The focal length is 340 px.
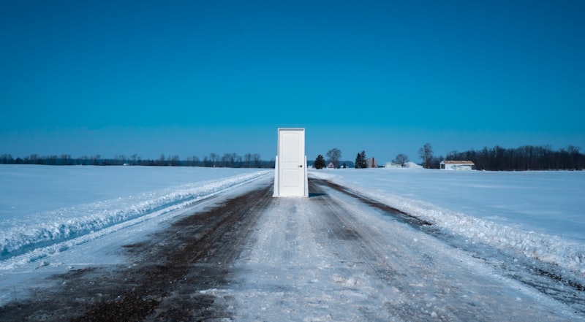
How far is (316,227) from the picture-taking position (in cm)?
804

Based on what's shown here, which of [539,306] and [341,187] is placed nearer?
[539,306]

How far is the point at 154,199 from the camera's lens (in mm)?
13352

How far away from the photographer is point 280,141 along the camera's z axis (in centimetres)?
1566

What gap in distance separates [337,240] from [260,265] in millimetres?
2197

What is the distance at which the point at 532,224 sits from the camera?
28.0 ft

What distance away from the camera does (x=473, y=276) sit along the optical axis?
4434 mm

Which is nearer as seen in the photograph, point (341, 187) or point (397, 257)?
point (397, 257)

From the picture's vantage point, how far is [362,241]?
259 inches

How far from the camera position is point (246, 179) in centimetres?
3525

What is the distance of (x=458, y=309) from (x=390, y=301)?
0.64 meters

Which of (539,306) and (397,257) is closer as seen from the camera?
(539,306)

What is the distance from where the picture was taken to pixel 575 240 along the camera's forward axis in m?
6.43

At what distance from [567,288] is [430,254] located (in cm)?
183

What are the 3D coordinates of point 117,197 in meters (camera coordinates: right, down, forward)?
(-7.64, 1.59, 14.80)

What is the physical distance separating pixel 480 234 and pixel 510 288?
369cm

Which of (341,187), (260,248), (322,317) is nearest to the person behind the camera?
(322,317)

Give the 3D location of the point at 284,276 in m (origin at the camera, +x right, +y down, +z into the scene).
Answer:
(-0.11, 1.46, 4.29)

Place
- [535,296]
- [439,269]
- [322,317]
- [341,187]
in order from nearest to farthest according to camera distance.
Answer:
1. [322,317]
2. [535,296]
3. [439,269]
4. [341,187]

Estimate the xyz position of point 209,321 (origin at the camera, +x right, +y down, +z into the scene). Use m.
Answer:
(-0.73, 1.42, 3.00)

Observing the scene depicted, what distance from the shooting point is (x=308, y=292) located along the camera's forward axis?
3.71 meters

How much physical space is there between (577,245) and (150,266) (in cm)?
709

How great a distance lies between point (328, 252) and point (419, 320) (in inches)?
102
